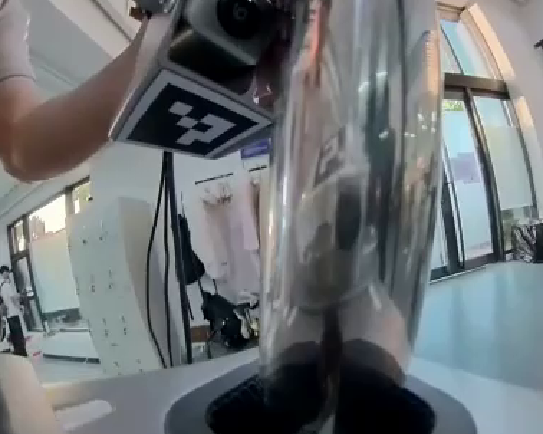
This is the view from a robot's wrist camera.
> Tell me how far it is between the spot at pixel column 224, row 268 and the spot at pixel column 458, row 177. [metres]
2.89 m
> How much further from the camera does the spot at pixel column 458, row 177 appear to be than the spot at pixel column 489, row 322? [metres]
1.13 m
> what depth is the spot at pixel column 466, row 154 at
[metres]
2.06 m
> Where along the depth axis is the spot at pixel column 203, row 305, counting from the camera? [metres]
1.82 m
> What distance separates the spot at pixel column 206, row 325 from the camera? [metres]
2.18 m
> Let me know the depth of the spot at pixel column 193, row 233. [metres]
1.79 m
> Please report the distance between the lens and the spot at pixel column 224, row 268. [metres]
1.96 m
